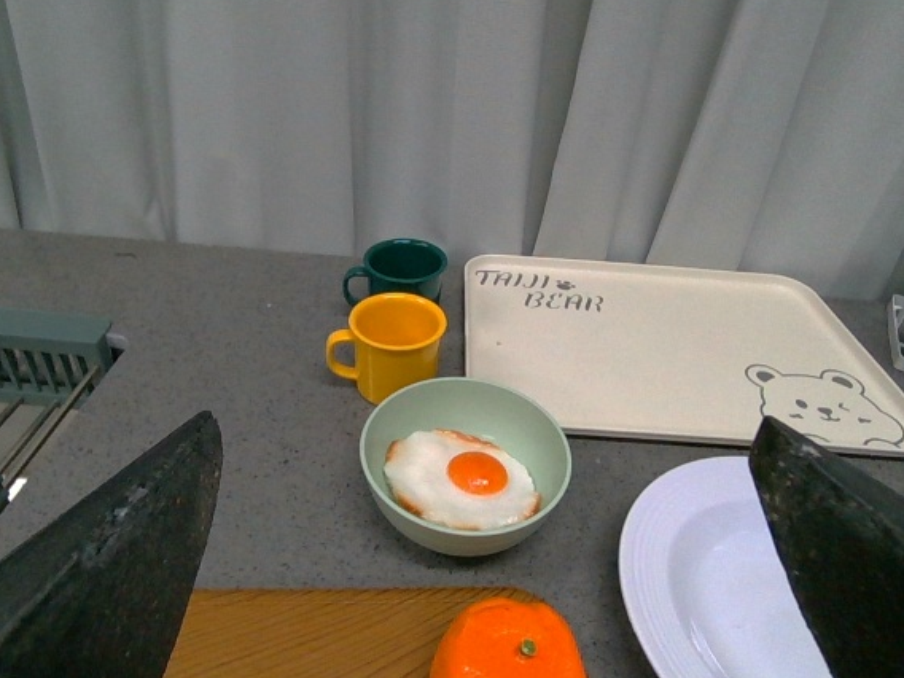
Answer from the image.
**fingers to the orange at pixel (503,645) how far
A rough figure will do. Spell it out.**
twenty-three centimetres

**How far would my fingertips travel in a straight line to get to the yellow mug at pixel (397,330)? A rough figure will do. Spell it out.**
forty-four centimetres

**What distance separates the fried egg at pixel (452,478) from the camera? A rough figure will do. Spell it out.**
forty-three centimetres

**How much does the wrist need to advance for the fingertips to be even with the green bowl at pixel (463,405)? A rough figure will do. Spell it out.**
twenty-nine centimetres

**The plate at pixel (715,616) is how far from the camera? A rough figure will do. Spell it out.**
thirty-seven centimetres

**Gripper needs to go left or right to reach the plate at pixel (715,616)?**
right

